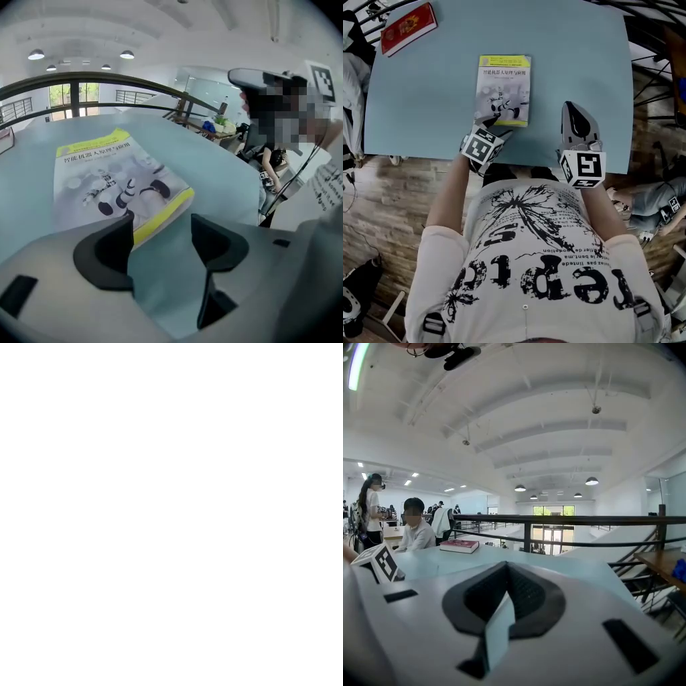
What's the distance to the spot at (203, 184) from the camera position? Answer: Roughly 21.4 centimeters.
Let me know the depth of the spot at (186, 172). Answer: Roughly 23.2 centimeters.
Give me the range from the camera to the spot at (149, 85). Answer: Roughly 71.7 centimeters.
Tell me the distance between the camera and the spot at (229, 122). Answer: Roughly 108.9 centimeters.
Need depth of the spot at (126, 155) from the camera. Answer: Roughly 19.9 centimeters.
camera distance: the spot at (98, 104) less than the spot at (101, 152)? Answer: Nope.
